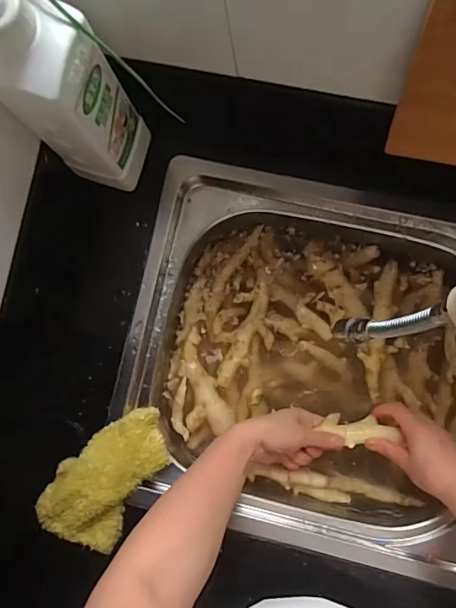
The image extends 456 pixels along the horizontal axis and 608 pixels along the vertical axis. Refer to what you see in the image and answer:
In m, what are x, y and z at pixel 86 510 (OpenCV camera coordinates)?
(-0.156, 0.231, 0.509)

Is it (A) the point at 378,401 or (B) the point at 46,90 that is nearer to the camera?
(B) the point at 46,90

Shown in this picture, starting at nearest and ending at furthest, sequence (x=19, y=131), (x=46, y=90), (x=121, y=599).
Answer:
(x=121, y=599) → (x=46, y=90) → (x=19, y=131)

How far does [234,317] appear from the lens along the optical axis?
617 mm

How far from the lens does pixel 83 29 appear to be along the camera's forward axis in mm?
402

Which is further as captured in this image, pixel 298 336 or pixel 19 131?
pixel 298 336

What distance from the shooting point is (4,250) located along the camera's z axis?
0.50m

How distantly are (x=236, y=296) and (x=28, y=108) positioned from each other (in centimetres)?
30.5

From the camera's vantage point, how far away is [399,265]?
23.65 inches

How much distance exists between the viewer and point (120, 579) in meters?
0.35

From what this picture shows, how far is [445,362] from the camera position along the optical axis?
57.3 centimetres

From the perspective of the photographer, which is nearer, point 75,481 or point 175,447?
point 75,481

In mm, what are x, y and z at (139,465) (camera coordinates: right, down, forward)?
(-100, 186, 525)

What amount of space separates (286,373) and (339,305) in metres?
0.11

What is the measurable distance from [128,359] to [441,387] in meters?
0.39

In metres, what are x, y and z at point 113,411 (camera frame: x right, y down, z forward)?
(-0.134, 0.130, 0.552)

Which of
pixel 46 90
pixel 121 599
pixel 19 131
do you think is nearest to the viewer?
pixel 121 599

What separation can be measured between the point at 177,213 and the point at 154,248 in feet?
0.17

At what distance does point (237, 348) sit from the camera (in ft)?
1.99

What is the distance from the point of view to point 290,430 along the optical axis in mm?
529

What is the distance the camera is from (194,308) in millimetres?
626

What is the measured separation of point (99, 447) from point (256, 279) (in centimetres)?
28.2

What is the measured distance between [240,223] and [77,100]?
26.5 cm
